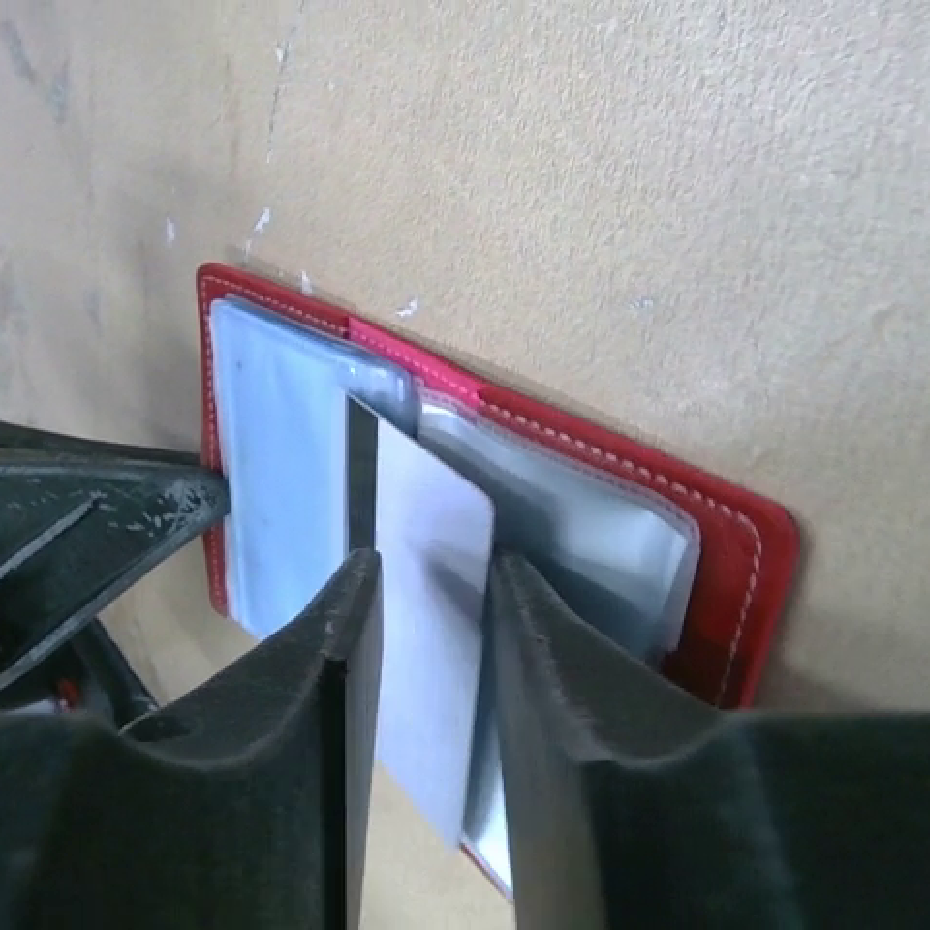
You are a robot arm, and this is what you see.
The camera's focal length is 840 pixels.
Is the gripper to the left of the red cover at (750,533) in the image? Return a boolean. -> true
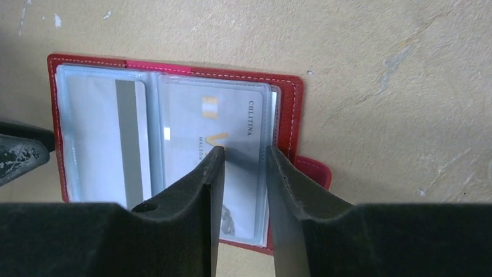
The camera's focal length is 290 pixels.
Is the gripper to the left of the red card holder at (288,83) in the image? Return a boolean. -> true
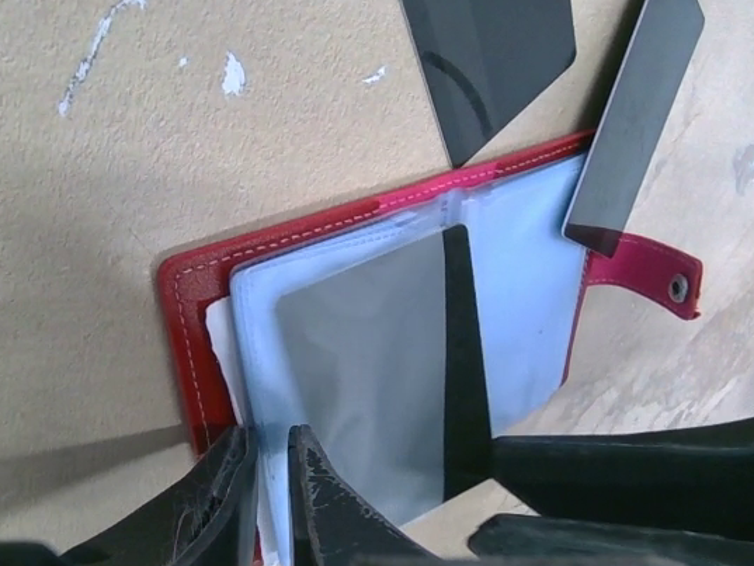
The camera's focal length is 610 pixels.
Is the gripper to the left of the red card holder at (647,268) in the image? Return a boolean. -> true
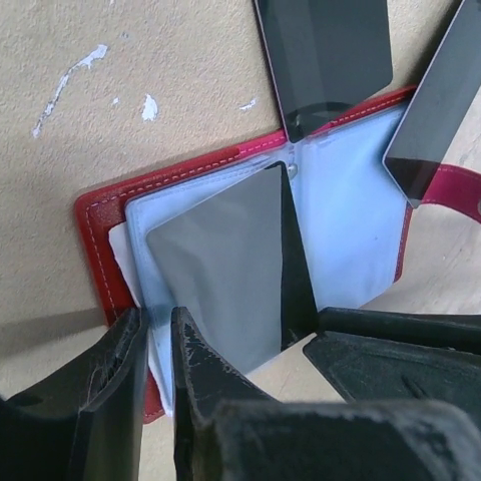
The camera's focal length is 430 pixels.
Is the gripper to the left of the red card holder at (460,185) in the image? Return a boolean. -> true
